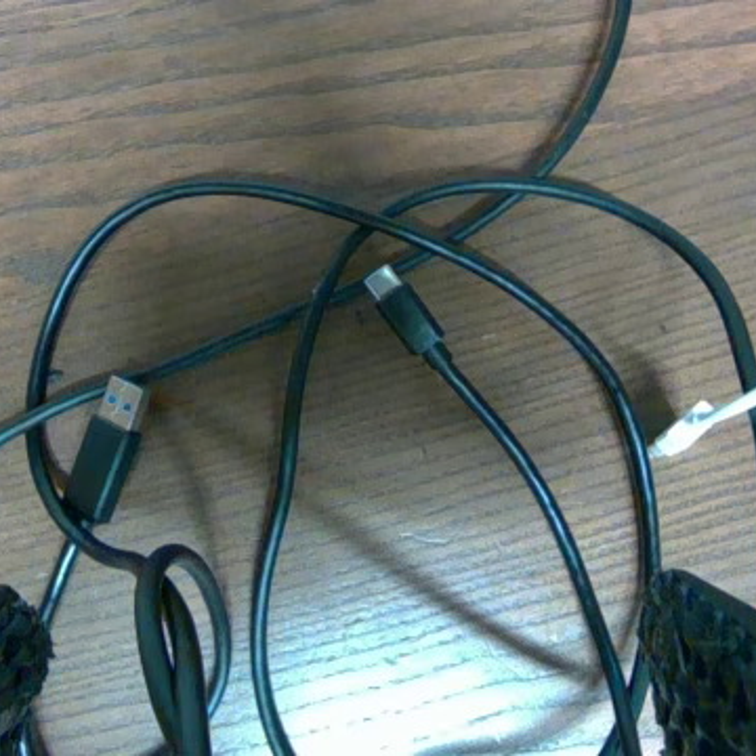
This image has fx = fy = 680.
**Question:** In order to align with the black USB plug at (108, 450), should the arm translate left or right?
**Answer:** Left.

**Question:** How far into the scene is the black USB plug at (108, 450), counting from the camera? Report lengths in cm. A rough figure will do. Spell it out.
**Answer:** Eighteen centimetres.

